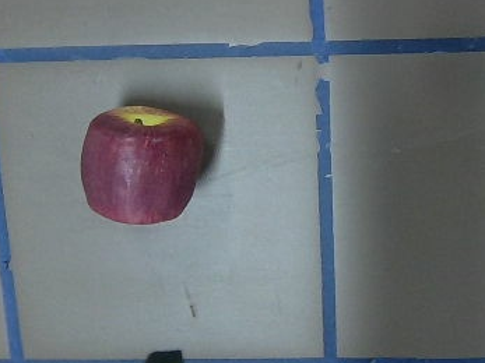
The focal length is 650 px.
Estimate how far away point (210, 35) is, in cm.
44.9
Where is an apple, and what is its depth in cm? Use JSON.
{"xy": [143, 151], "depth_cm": 39.4}
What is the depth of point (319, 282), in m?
0.481
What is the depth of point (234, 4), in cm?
44.4
